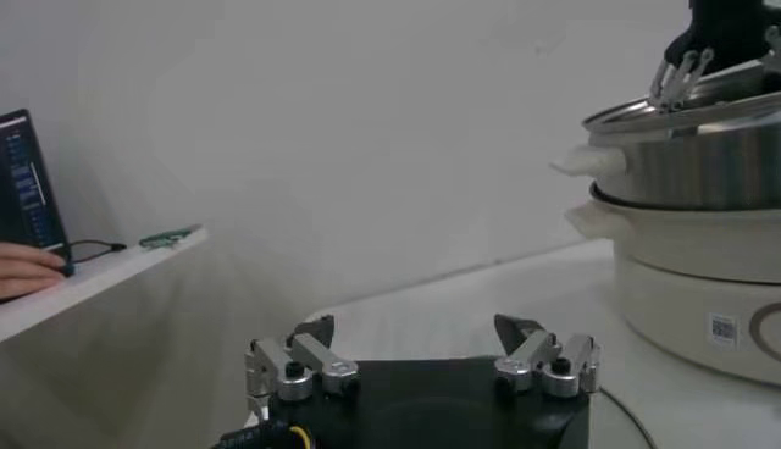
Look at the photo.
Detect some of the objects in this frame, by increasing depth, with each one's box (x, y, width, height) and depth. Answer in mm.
- stainless steel steamer pot: [553, 66, 228, 145]; 268 mm
- white electric cooking pot: [566, 190, 215, 94]; 288 mm
- white electric cooking pot: [615, 251, 166, 133]; 302 mm

